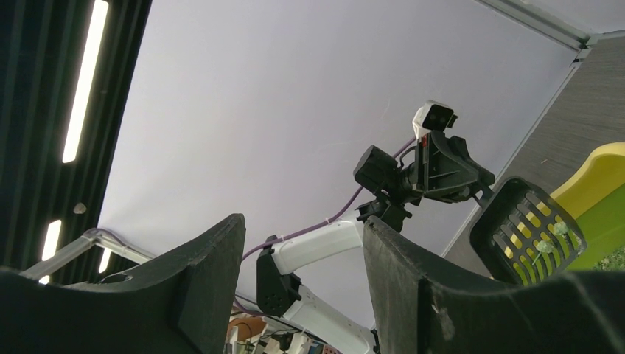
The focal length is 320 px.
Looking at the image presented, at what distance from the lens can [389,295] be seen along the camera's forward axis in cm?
9.9

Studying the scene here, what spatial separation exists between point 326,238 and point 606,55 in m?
0.63

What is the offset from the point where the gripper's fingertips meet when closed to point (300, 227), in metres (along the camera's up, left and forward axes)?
(-0.116, 0.021, 0.771)

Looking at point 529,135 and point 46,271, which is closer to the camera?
point 529,135

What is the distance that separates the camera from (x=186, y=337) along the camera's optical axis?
0.08m

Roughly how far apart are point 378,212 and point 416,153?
0.13 m

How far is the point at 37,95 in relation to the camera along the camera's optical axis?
188.5 cm

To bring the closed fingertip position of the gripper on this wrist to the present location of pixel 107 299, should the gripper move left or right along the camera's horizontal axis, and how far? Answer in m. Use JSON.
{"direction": "left", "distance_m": 0.028}

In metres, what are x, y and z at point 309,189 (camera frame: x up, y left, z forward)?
(-0.025, -0.001, 0.882)

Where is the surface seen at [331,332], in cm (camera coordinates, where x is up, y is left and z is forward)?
(-29.7, -4.4, 61.9)

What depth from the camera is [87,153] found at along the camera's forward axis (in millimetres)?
2499

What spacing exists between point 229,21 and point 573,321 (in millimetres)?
854

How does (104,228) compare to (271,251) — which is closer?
(271,251)

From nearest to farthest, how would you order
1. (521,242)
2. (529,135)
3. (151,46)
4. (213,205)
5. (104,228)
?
(521,242) < (529,135) < (151,46) < (213,205) < (104,228)

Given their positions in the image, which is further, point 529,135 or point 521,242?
point 529,135

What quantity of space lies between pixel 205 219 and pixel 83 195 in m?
2.34

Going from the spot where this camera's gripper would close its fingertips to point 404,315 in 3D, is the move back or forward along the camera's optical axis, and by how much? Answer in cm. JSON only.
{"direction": "back", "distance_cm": 6.5}

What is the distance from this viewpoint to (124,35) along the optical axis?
2324 millimetres

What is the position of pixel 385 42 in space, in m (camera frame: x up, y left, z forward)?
(0.325, -0.180, 0.746)

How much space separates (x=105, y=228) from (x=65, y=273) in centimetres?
271.9

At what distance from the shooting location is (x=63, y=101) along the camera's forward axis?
2077mm

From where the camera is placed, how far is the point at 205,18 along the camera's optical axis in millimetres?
761

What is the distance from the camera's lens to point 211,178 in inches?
35.26

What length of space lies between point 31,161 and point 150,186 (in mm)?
1752

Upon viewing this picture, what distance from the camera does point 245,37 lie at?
76.8 centimetres

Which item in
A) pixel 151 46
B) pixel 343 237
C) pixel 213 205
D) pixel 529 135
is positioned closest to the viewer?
pixel 343 237

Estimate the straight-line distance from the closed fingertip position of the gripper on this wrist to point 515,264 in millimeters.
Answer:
294
